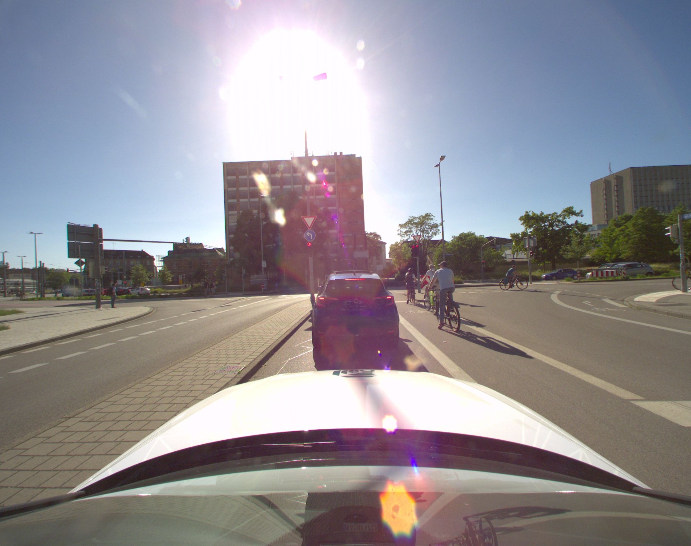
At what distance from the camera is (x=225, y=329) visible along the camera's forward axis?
25.2 ft

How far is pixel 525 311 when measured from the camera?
947cm

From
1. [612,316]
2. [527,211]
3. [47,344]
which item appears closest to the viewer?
[47,344]

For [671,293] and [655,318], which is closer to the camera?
[655,318]

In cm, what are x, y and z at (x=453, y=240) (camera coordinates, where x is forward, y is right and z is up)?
(4606, 1835, 554)

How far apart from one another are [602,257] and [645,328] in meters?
65.8

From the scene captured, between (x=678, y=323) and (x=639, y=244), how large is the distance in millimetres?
57957

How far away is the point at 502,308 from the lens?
10.2m

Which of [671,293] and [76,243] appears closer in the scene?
[671,293]

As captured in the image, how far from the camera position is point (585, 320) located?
7.58 metres

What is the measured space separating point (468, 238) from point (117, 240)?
45113 mm

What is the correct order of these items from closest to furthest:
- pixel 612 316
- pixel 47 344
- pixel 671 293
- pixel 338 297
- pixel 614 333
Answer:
pixel 338 297 < pixel 614 333 < pixel 47 344 < pixel 612 316 < pixel 671 293

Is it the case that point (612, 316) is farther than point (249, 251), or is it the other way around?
point (249, 251)

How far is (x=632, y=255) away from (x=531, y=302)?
55.8 meters

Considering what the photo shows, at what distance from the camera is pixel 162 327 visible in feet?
28.7

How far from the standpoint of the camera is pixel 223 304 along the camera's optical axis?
16961 millimetres

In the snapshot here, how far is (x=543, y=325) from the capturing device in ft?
23.2

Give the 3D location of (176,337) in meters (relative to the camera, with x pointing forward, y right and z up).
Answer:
(6.86, -4.62, -1.73)

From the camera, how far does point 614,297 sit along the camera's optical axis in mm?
12000

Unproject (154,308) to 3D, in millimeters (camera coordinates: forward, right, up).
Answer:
(16745, -12690, -2395)

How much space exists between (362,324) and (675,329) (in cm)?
781

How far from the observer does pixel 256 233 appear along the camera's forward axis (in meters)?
50.0

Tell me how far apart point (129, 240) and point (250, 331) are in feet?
73.0
